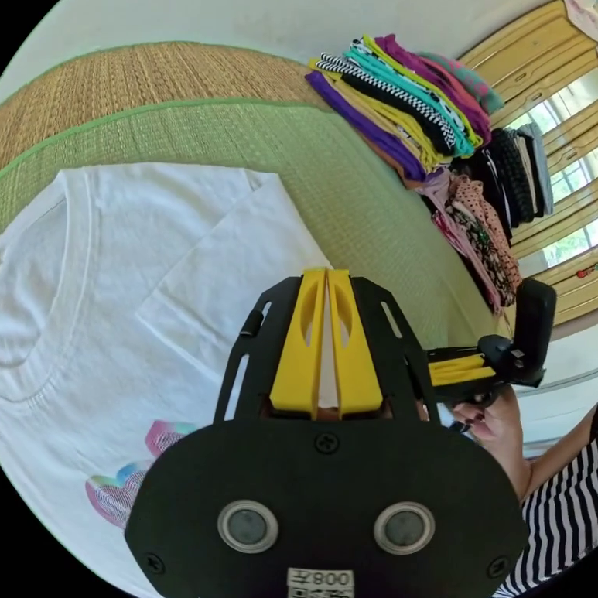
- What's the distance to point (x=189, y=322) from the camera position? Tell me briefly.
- 19.8 cm from the camera.
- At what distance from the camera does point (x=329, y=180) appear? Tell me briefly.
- Point (x=329, y=180) sits about 35.7 cm away.
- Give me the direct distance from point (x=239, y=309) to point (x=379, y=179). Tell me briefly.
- Somewhere around 45.7 cm.
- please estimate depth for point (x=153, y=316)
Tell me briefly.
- Its depth is about 18.1 cm.
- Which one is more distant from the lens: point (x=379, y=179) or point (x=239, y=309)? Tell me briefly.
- Point (x=379, y=179) sits farther back.
